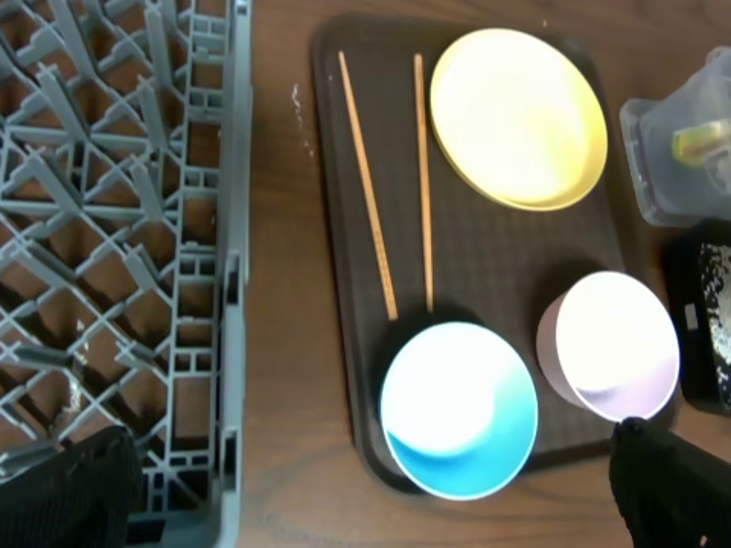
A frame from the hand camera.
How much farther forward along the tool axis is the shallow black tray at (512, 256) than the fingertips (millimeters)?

Roughly 330 millimeters ahead of the tips.

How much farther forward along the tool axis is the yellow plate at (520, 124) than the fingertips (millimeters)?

Roughly 416 millimeters ahead of the tips.

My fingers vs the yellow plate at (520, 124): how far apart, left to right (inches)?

Approximately 5.8 inches right.

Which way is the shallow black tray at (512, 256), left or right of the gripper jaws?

The shallow black tray at (512, 256)? right.

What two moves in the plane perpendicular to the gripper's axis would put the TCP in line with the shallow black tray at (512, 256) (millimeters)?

You'd move 129 millimeters right and 106 millimeters down.

